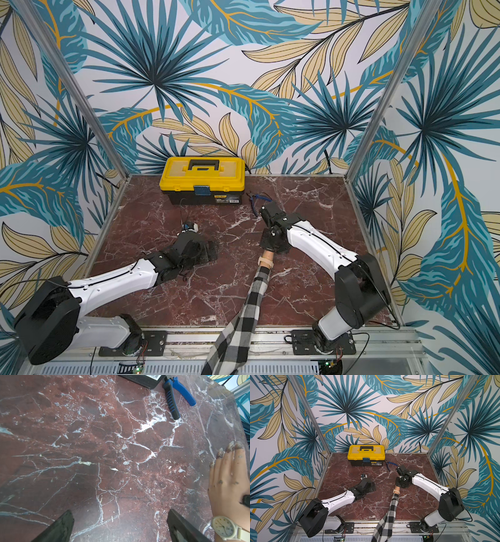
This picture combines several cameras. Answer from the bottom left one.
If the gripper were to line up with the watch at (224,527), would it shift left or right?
Right
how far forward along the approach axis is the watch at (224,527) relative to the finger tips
4.3cm
